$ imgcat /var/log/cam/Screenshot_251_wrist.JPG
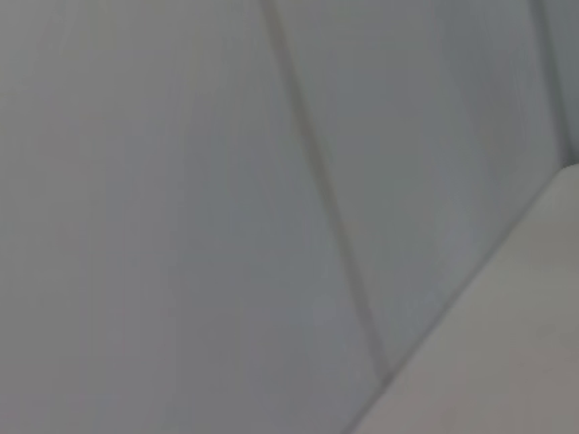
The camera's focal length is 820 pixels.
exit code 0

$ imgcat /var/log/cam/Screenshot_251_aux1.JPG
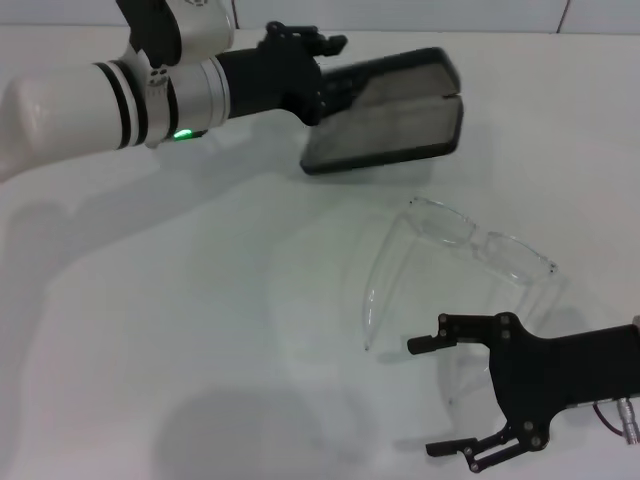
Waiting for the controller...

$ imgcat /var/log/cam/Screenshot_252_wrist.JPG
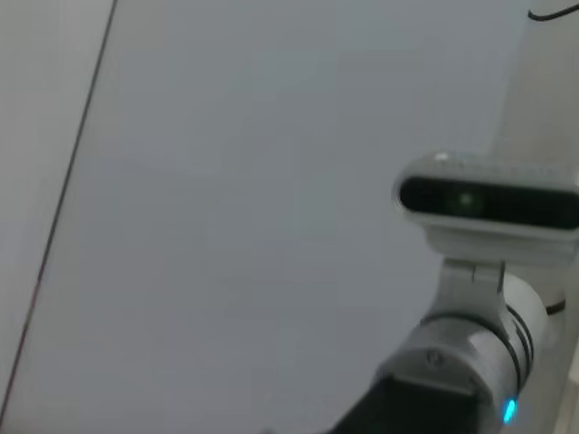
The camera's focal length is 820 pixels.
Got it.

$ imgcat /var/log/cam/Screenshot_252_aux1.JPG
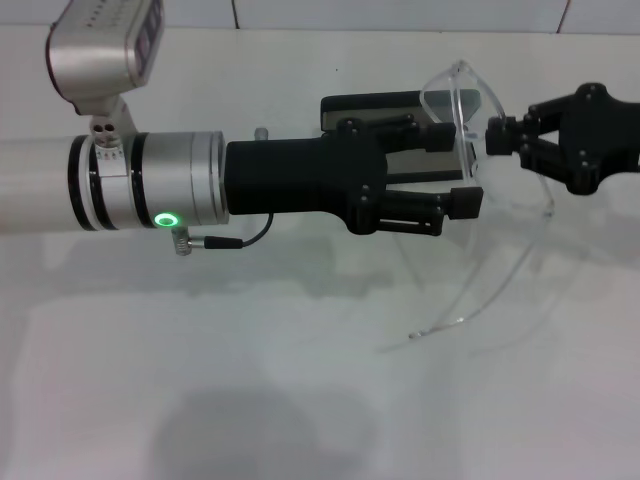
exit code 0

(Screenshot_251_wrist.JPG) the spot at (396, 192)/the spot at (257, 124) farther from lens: the spot at (396, 192)
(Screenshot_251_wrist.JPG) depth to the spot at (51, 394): 321 mm
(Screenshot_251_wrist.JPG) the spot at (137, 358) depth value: 354 mm
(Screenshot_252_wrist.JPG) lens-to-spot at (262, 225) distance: 785 mm
